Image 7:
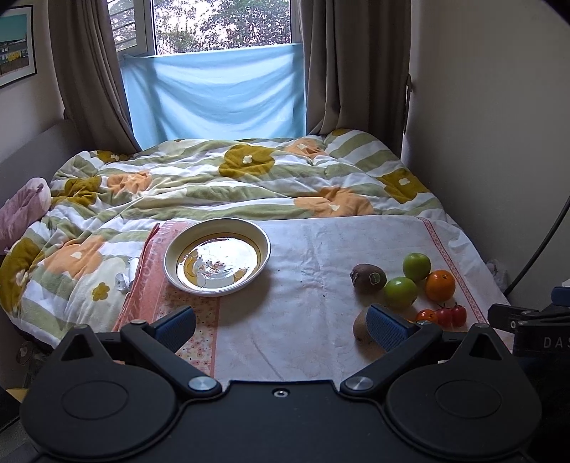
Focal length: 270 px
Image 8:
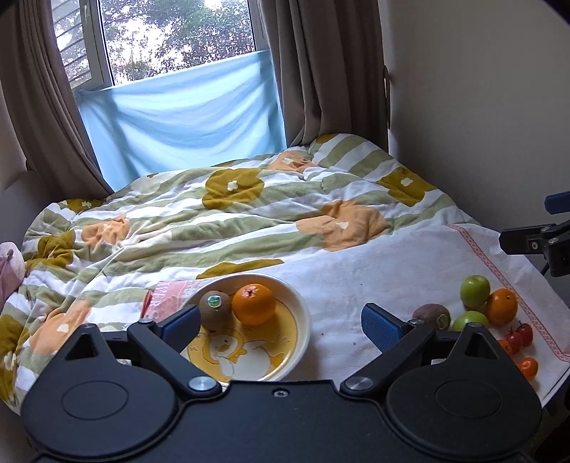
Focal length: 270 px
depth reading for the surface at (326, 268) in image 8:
458 mm
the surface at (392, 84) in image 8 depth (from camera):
1187 mm
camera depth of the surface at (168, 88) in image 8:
1198 mm
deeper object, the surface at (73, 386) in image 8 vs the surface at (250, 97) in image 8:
the surface at (250, 97) in image 8
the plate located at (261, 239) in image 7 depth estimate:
504 mm
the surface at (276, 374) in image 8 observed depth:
300 mm
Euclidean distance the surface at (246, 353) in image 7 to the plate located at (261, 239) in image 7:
222 mm
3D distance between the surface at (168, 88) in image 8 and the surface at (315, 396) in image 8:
1603 mm
